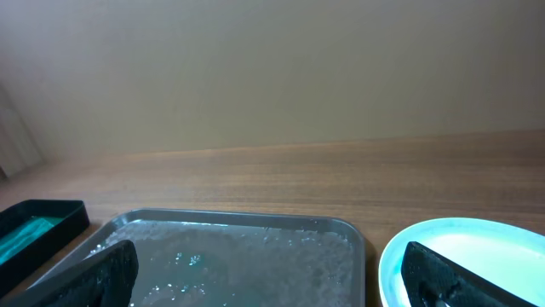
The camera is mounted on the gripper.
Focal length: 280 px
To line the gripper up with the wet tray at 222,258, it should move 6.2 centimetres left and 19.8 centimetres down.
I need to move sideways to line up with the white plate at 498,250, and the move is 23.4 centimetres right.
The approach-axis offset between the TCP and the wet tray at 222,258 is 19.2 centimetres.
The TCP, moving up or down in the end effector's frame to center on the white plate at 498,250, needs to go 13.7 centimetres down.
